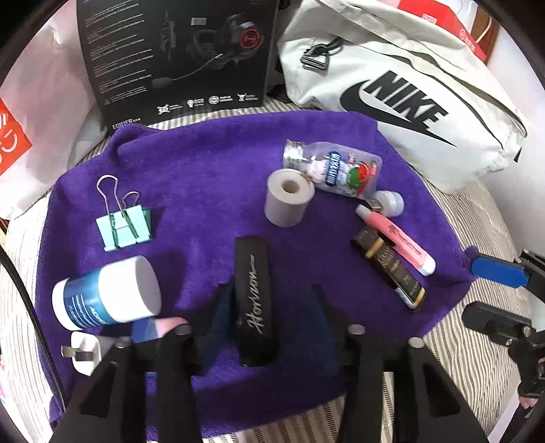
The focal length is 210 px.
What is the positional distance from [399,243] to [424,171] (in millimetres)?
144

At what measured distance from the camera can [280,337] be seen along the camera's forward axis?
11.6 centimetres

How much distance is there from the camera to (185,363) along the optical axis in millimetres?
59

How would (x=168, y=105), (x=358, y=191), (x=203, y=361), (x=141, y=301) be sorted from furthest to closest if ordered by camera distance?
(x=168, y=105) > (x=358, y=191) > (x=141, y=301) > (x=203, y=361)

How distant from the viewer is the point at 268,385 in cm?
10.1

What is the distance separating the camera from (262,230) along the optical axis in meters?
0.147

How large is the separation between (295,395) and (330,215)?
0.132 metres

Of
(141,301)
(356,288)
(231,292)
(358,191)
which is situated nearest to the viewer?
(141,301)

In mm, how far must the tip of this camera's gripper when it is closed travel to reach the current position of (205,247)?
51

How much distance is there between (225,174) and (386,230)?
0.455 feet

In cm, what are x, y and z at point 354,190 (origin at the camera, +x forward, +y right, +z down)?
(15.7, 6.9, -3.7)

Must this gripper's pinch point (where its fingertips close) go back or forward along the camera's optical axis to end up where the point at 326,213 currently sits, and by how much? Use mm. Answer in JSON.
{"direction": "forward", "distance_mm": 30}

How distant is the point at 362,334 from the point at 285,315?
2.33 inches

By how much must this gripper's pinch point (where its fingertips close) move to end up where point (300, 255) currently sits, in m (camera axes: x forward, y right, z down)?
(0.012, 0.022, -0.022)

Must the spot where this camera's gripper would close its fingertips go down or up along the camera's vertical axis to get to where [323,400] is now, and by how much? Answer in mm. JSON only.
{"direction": "down", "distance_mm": 59}

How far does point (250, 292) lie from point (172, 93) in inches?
9.01

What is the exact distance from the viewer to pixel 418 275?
0.144 m

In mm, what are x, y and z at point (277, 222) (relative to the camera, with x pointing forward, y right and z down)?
(147, 5, -10)

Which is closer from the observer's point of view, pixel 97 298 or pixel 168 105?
pixel 97 298

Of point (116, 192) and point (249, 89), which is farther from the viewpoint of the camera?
point (249, 89)

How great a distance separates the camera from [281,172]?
0.136 m

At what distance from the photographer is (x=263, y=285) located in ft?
0.390

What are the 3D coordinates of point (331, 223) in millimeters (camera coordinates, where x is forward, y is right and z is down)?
(157, 48, -10)

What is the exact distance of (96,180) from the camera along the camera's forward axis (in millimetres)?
129

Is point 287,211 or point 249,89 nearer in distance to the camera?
point 287,211

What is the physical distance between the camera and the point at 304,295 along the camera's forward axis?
0.427 feet

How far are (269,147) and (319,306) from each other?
0.146 metres
